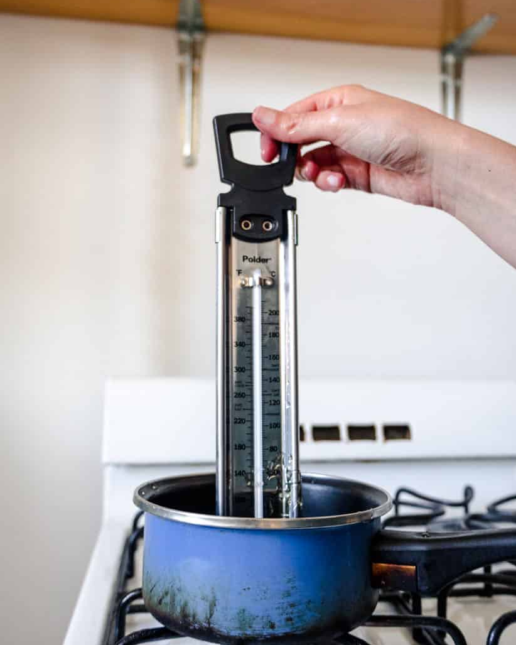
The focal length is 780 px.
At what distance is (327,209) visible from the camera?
130cm

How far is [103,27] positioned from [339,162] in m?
0.67

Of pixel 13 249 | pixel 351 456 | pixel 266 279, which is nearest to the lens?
pixel 266 279

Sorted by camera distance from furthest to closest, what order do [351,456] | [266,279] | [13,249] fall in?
1. [13,249]
2. [351,456]
3. [266,279]

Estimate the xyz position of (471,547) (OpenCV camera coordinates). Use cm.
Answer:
(13, 13, 46)

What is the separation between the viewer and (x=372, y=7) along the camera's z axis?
1.17 meters

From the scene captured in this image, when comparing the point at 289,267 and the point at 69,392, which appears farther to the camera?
the point at 69,392

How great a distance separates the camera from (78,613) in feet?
2.09

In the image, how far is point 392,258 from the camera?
52.1 inches

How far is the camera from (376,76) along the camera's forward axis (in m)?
1.33

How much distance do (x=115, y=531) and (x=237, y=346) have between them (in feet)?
1.52

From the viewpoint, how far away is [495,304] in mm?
1350

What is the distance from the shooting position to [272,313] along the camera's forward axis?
542mm

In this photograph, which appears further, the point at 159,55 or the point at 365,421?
the point at 159,55

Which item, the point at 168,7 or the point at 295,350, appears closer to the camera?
the point at 295,350

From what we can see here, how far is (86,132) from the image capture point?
125cm

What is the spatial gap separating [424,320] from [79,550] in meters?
0.67

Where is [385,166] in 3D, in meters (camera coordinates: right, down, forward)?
(0.11, -0.14, 0.69)

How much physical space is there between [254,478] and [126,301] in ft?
2.53

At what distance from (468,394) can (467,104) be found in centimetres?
55

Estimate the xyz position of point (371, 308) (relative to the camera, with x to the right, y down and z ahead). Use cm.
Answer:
(19, -2, 131)

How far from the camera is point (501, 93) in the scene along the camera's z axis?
136cm

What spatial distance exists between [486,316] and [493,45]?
465mm
